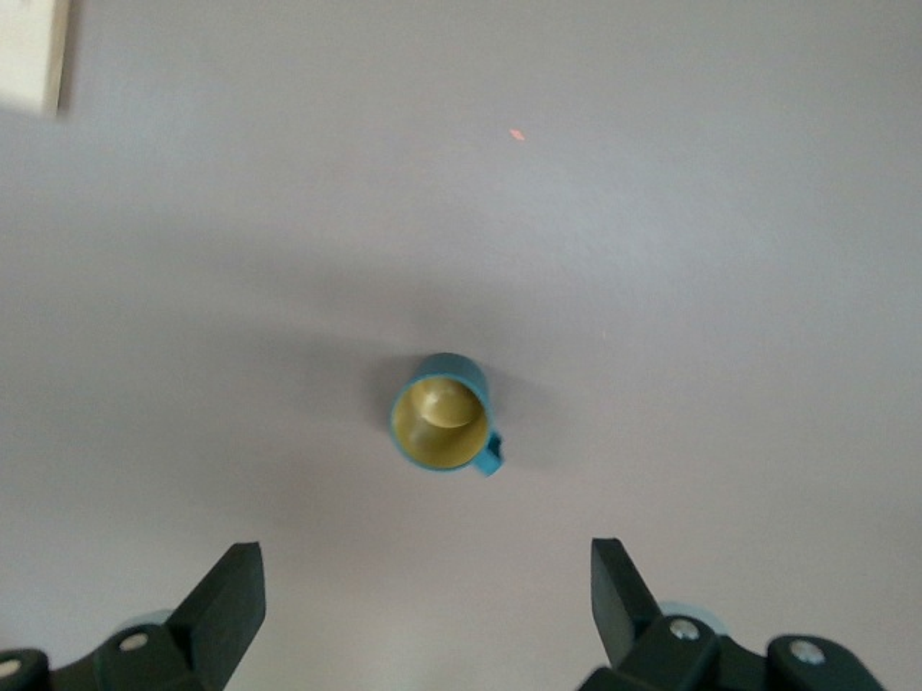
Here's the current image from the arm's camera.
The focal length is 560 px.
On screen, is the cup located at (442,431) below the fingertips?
no
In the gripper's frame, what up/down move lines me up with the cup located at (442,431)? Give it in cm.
down 6.1
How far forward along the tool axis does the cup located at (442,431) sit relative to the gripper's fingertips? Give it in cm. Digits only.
35.9
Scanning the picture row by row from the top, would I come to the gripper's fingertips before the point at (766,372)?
no
